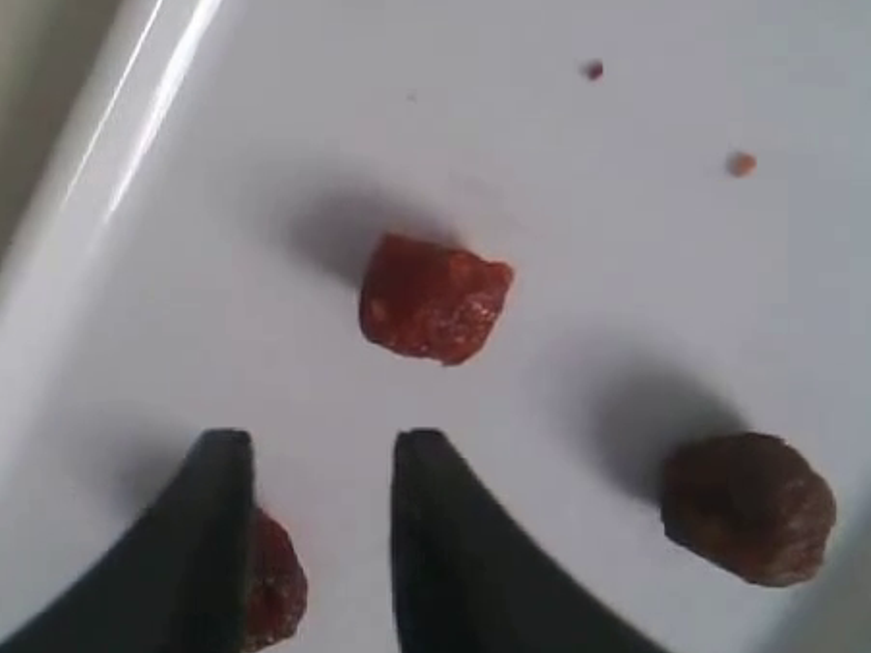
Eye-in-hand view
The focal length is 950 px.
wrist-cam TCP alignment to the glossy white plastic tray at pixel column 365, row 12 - Right 0 inches, then up 2 inches
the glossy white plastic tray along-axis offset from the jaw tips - 4 inches
